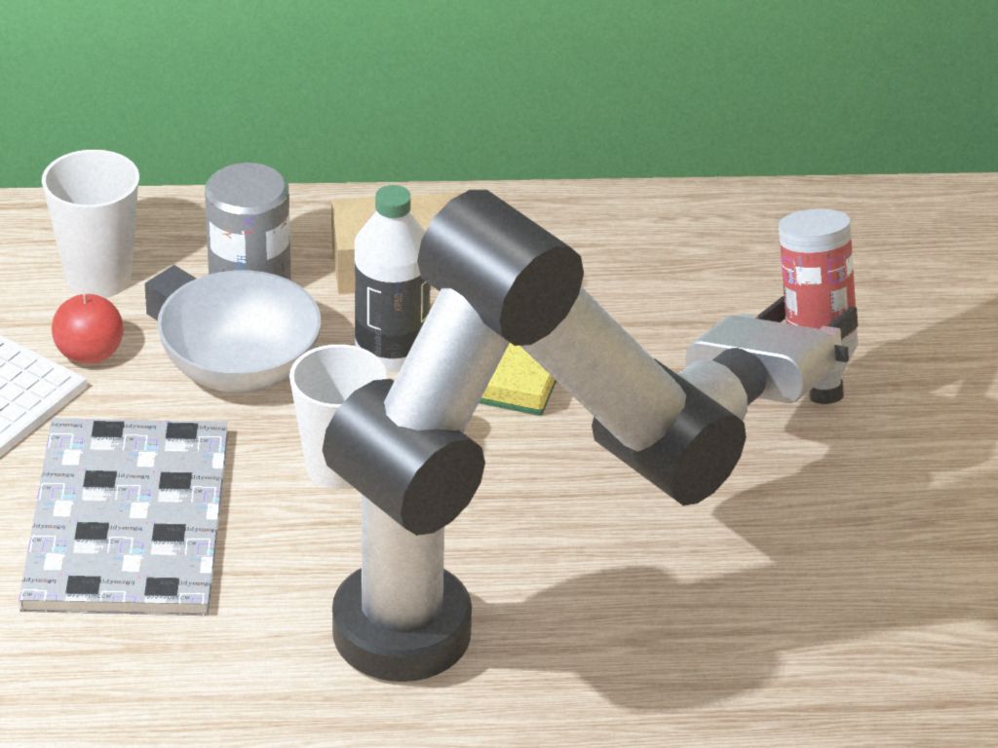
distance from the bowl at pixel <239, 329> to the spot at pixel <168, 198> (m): 0.21
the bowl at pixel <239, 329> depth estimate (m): 2.54
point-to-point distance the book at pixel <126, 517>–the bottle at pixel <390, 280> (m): 0.31
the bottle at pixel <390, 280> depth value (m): 2.45
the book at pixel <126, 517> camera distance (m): 2.35
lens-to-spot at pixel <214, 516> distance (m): 2.35
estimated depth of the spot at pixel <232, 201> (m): 2.51
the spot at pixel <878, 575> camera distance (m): 2.34
